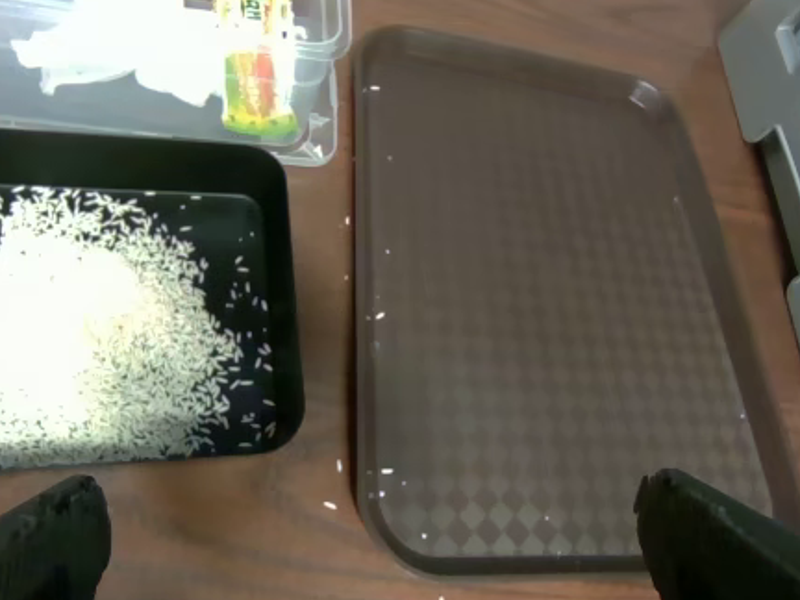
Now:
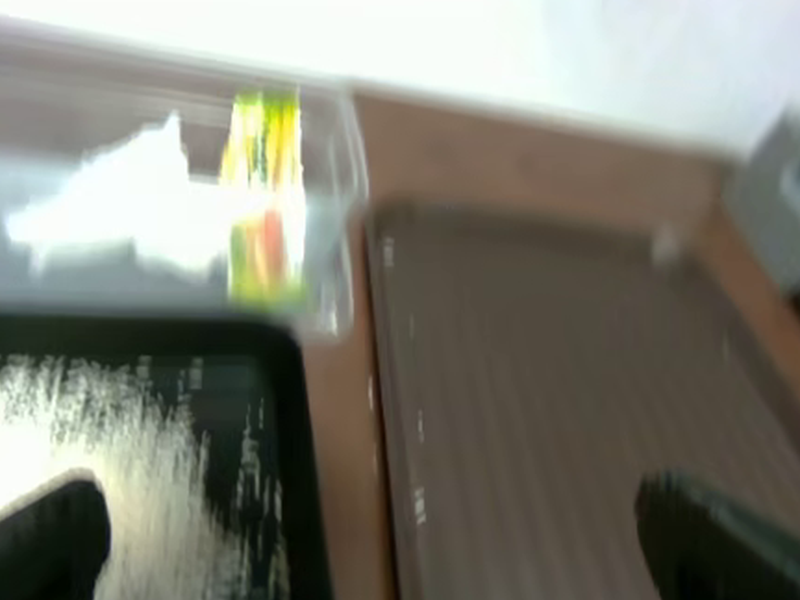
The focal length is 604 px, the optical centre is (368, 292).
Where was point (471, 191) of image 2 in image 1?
[464, 23]
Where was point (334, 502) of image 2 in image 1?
[310, 309]
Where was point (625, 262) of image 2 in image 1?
[603, 105]
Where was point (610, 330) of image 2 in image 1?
[572, 173]
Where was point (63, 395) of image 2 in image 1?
[84, 213]
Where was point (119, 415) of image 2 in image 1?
[133, 232]
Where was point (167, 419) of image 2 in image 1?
[172, 236]
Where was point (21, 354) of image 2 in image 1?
[43, 184]
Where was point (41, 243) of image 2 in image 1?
[49, 69]
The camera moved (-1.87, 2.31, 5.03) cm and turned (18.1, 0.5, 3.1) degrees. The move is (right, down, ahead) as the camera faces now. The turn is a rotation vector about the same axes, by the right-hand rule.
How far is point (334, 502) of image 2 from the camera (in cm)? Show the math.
Same point in image 1: (310, 309)
Lens distortion: small
Corrected for the turn = (310, 309) rotated by (-18.1, -0.5, -3.1) degrees = (307, 512)
Parallax in x = 307 - 334 = -27 px
Pixels from centre = 307 - 368 = -61 px
Depth = (focal length × move right - pixels from centre × move ahead) / parallax = (604 × (-1.87) - (-61) × 5.03) / (-27) = (-1129.48 - (-306.83)) / (-27) = -822.65 / (-27) = 30.5 cm
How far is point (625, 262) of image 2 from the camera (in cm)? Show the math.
Same point in image 1: (603, 105)
Lens distortion: small
Corrected for the turn = (603, 105) rotated by (-18.1, -0.5, -3.1) degrees = (581, 290)
Parallax in x = 581 - 625 = -44 px
Pixels from centre = 581 - 368 = 213 px
Depth = (focal length × move right - pixels from centre × move ahead) / parallax = (604 × (-1.87) - 213 × 5.03) / (-44) = (-1129.48 - 1071.39) / (-44) = -2200.87 / (-44) = 50.0 cm
